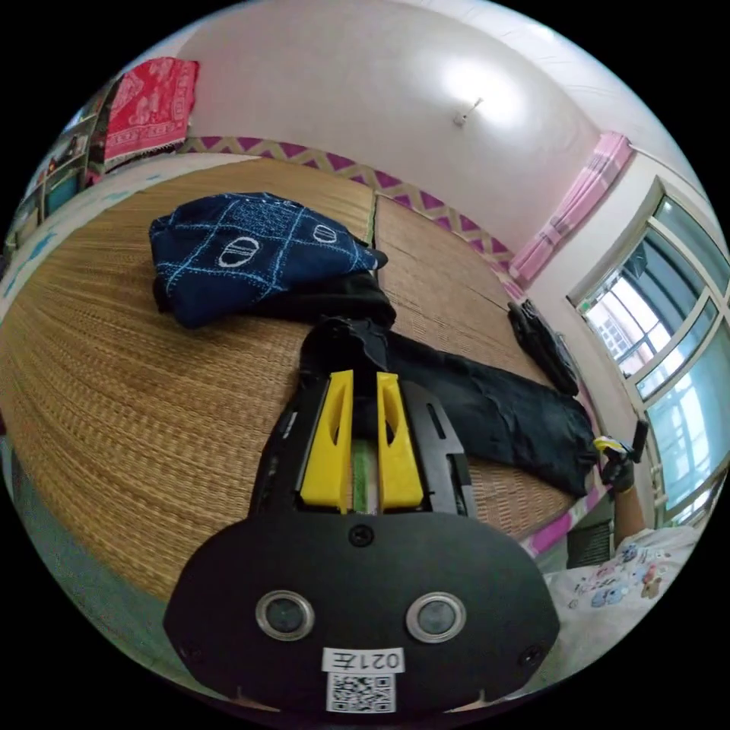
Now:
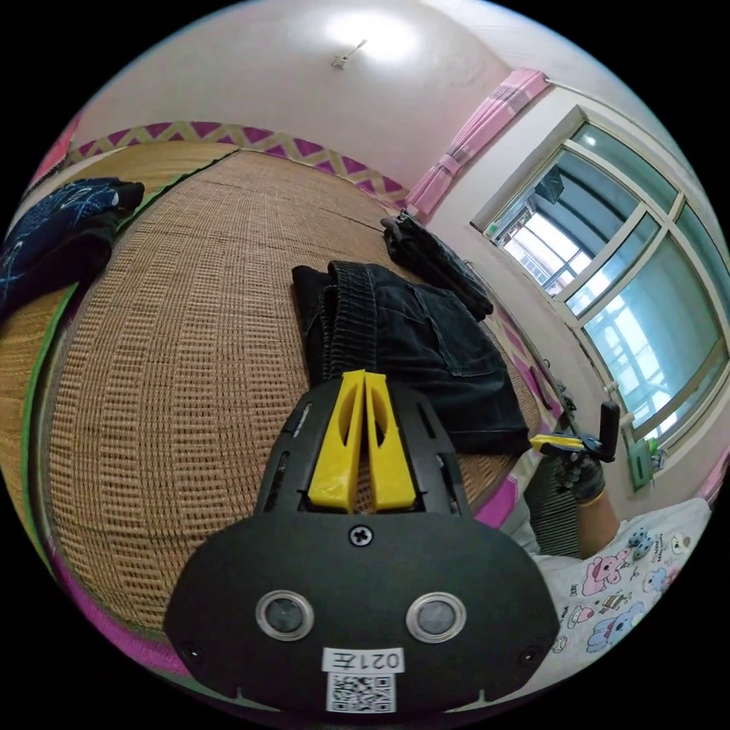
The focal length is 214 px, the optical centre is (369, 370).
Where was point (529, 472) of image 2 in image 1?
[579, 516]
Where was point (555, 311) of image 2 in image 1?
[626, 392]
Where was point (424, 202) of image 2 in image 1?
[527, 269]
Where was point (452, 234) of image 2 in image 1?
[550, 306]
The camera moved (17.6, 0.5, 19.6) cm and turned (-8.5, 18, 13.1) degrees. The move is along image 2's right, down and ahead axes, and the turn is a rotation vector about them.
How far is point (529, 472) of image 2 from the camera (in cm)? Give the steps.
Same point in image 1: (579, 516)
Lens distortion: too large to triangulate
Estimated depth ≈ 30.4 cm
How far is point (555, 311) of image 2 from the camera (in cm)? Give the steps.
Same point in image 1: (626, 392)
Lens distortion: too large to triangulate
Estimated depth ≈ 81.1 cm
